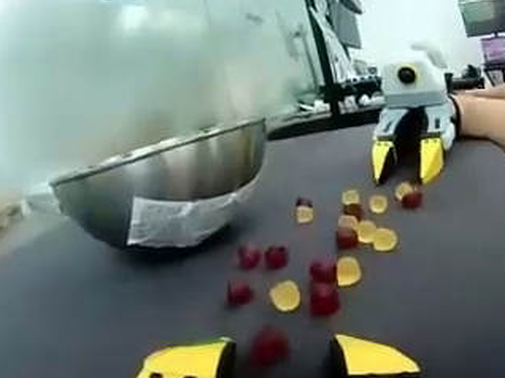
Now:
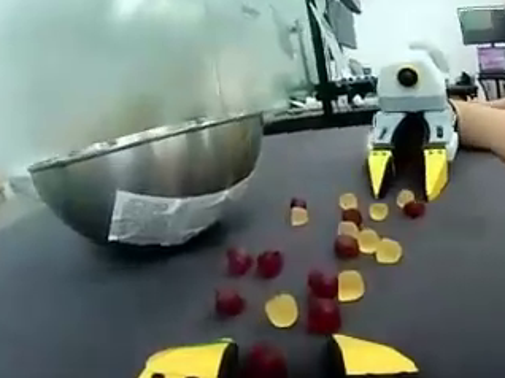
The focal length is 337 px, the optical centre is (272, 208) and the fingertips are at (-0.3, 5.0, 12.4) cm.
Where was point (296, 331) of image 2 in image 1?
[299, 314]
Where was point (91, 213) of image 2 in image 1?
[110, 222]
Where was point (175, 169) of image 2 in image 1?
[186, 176]
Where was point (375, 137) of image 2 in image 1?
[379, 131]
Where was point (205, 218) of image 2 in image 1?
[216, 220]
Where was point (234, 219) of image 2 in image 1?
[243, 222]
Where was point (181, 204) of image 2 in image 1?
[193, 206]
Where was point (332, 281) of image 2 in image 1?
[331, 269]
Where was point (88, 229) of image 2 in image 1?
[107, 236]
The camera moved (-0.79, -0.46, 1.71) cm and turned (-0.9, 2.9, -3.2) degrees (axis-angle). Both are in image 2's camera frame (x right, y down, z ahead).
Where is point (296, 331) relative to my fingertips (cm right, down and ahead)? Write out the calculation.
In image 1: (299, 314)
Lens distortion: too large to triangulate
Depth by eye ~ 15.0 cm
Right of the camera ~ 1.1 cm
Down from the camera ~ 5.8 cm
From the fingertips = (right, down, depth) - fingertips = (1.1, 5.8, 15.0) - (-0.3, 5.0, 12.4) = (1.4, 0.8, 2.6) cm
Between the fingers? no
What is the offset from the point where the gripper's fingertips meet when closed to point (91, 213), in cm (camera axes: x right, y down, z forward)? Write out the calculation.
In image 1: (110, 222)
Lens distortion: too large to triangulate
Depth by eye ~ 19.4 cm
Right of the camera ~ -11.7 cm
Down from the camera ~ 0.3 cm
From the fingertips = (right, down, depth) - fingertips = (-11.7, 0.3, 19.4) - (-0.3, 5.0, 12.4) = (-11.4, -4.7, 7.0) cm
Between the fingers? no
